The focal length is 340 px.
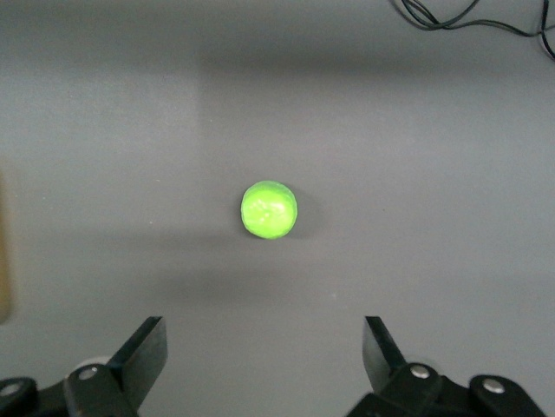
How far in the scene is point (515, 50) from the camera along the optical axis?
432 mm

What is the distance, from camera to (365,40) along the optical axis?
436 millimetres

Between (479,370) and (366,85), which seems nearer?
(366,85)

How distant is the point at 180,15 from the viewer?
0.438m

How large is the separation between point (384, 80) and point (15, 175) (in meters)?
0.535

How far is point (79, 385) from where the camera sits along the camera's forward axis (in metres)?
0.102

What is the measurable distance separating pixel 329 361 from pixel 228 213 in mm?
272

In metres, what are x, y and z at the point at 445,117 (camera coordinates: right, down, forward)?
(0.223, -0.124, 0.448)

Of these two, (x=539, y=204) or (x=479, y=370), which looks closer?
(x=539, y=204)

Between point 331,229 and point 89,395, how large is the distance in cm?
40.2

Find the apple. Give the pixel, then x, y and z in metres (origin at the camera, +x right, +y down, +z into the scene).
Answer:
(270, 210), at (-0.012, 0.001, 0.405)

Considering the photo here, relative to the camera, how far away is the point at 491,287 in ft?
1.581

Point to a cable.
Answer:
[460, 18]

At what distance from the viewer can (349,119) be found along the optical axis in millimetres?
452

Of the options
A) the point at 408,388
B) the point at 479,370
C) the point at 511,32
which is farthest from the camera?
the point at 479,370

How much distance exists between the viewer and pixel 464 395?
99 millimetres

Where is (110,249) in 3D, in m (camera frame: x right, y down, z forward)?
(-0.248, 0.059, 0.490)

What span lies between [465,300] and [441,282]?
0.045 metres

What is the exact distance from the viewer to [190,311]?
50.1 cm
